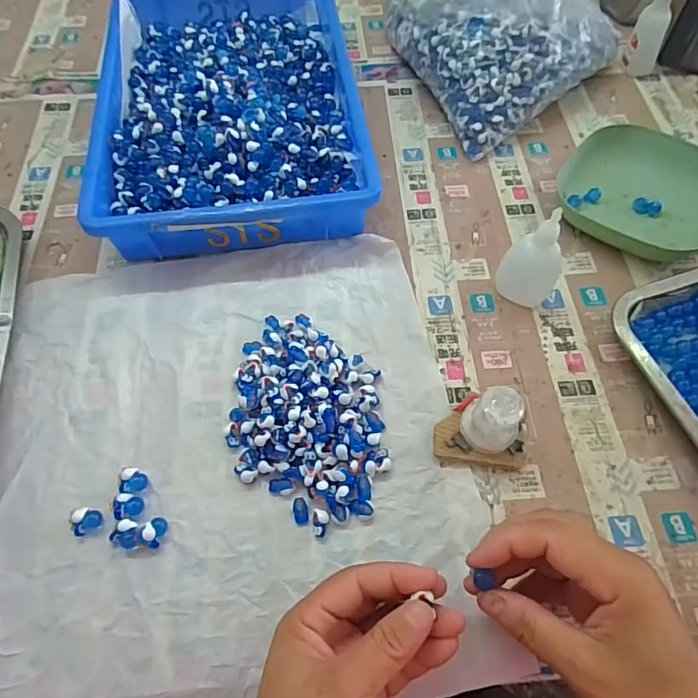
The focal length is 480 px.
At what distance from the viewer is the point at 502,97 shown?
0.477 meters

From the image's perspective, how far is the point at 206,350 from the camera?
391 mm

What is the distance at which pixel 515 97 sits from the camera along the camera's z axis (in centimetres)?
48.0

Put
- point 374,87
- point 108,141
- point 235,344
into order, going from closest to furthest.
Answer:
point 235,344
point 108,141
point 374,87

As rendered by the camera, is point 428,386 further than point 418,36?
No

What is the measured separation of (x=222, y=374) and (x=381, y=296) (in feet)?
0.488

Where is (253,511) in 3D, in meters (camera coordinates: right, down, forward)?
(-0.065, 0.111, 0.328)

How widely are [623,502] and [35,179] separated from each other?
59.9 cm

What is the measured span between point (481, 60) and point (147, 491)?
48.5 centimetres

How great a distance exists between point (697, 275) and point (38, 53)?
75.7 cm

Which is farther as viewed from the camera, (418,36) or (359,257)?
(418,36)

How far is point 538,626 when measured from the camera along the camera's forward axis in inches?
9.39

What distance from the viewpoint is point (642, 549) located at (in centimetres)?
31.4

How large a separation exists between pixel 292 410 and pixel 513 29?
41.9 centimetres

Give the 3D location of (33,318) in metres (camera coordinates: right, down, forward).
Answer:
(-0.260, -0.025, 0.399)

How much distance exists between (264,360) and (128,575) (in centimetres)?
17.0

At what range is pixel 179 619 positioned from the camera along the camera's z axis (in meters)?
0.295

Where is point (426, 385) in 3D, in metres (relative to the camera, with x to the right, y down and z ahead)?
(0.060, 0.029, 0.373)

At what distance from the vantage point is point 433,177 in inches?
19.23

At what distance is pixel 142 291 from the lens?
42.0 centimetres

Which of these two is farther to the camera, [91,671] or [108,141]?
[108,141]

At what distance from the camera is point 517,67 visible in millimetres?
470

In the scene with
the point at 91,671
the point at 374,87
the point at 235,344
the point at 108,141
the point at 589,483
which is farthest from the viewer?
the point at 374,87
